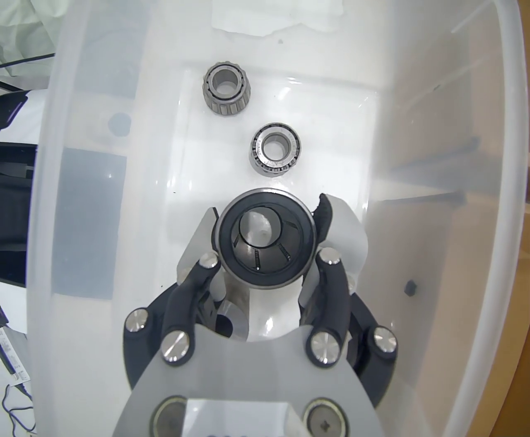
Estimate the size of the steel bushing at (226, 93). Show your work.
Physical size ≈ 3.9 cm
Edge pixels: (226, 61), (226, 115)
Size in the image = 115 - 61 = 54 px
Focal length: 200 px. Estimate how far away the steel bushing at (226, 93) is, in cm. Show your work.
Distance from the camera = focal length × physical size / size in the image = 200 × 3.9 / 54 = 14.4 cm
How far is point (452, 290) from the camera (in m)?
0.088
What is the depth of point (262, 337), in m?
0.168
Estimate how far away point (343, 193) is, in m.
0.164
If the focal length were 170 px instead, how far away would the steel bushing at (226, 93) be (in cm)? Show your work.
Distance from the camera = focal length × physical size / size in the image = 170 × 3.9 / 54 = 12.3 cm
